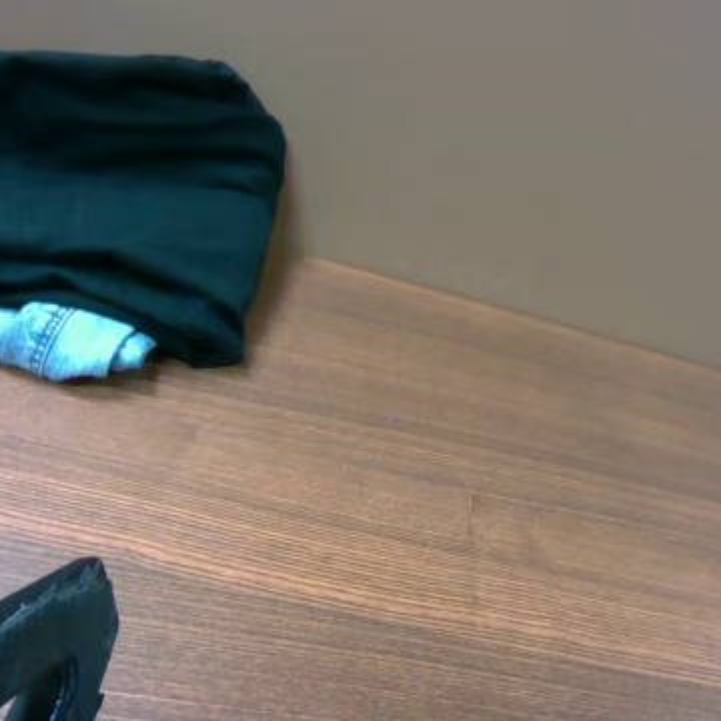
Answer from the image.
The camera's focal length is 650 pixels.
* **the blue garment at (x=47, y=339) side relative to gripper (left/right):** left
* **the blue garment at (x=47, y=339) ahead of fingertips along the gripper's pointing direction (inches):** 10
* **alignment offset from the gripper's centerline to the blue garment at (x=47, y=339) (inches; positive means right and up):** [-8, -3]
